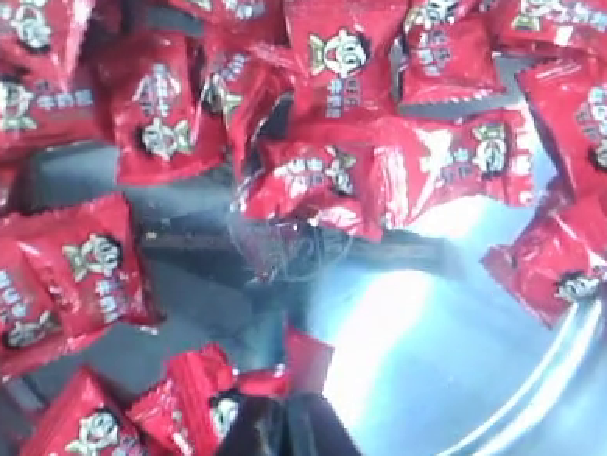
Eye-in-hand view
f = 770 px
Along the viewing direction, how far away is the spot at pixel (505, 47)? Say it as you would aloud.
eight inches
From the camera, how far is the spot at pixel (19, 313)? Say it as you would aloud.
eight inches
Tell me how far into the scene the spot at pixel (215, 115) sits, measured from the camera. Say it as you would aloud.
eight inches
